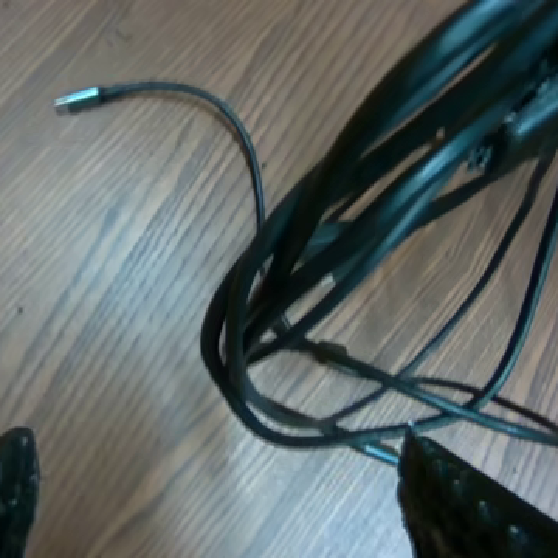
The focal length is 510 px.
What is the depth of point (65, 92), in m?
0.32
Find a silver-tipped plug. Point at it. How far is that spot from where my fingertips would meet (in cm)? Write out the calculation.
Where the fingertips would meet: at (221, 458), depth ≈ 9.5 cm
Silver-tipped plug: at (81, 99), depth ≈ 32.2 cm
Forward = object depth - fingertip depth = 32.2 - 9.5 = 22.7 cm
Right of the fingertips ≈ -9.2 cm
Down from the fingertips ≈ -14.9 cm
Straight-line distance = √(forward² + right² + down²) = √(22.7² + (-9.2)² + (-14.9)²) = 28.7 cm
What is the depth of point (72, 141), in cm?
31.9
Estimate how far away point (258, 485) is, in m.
0.30
